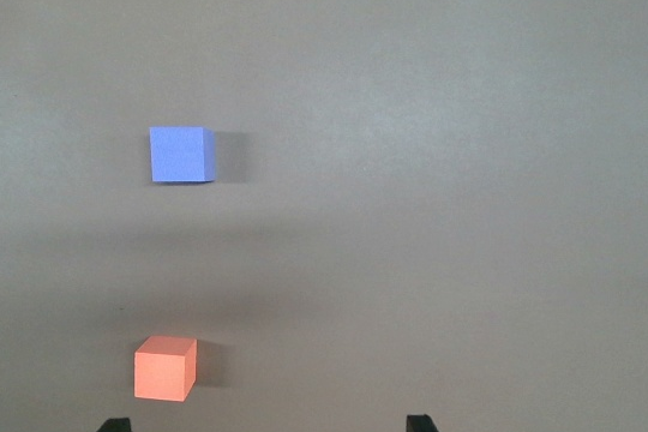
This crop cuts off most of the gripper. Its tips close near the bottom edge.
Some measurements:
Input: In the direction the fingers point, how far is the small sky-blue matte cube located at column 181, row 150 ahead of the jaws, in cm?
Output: 36.8
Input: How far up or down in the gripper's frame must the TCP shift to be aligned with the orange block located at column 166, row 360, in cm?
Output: 11.4 down
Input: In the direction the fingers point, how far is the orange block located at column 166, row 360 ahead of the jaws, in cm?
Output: 39.0
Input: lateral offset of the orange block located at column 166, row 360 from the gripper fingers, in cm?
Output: 14.9 left
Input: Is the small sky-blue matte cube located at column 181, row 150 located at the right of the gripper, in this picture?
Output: no
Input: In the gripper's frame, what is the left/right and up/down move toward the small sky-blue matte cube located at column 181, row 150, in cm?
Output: 11.7 left, then 13.4 up
